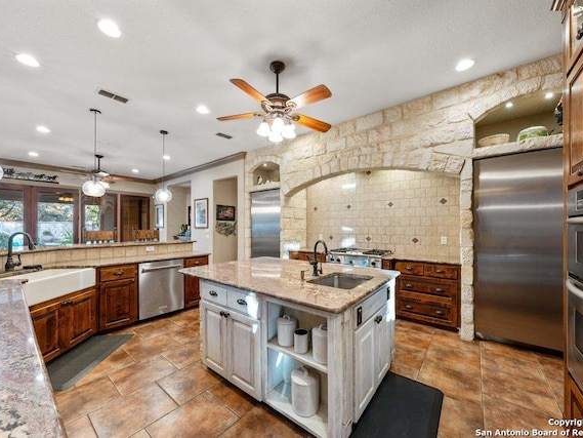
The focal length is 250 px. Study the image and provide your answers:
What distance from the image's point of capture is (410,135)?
3237 millimetres

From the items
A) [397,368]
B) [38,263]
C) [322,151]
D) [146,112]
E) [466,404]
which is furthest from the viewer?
[322,151]

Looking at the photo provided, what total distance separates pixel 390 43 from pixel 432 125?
1.27m

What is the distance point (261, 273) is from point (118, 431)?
4.60ft

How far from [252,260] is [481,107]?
10.3ft

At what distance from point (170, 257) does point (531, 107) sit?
4.99m

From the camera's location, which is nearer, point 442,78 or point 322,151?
point 442,78

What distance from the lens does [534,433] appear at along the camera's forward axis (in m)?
1.63

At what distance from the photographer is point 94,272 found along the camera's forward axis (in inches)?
117

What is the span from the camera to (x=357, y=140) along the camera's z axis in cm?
372

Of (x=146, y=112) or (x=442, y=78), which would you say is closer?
(x=442, y=78)

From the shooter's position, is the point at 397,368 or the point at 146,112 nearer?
the point at 397,368

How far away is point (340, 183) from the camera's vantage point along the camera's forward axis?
16.0 feet

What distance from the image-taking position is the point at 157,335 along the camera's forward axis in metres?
3.00

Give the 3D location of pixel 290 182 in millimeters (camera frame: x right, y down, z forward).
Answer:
(-20, -662, 4516)

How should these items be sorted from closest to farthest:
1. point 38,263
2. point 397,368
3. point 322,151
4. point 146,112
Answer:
point 397,368, point 38,263, point 146,112, point 322,151

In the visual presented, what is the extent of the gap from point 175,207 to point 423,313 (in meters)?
7.74

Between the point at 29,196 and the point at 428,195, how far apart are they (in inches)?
349

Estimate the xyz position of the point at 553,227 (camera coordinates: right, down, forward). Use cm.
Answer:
(254, 8, 245)

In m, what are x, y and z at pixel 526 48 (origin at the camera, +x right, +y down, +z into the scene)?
(2.13, -1.55, 2.30)

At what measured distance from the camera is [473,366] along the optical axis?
2368 millimetres

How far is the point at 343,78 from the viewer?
9.02 feet

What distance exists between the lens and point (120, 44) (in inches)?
84.8
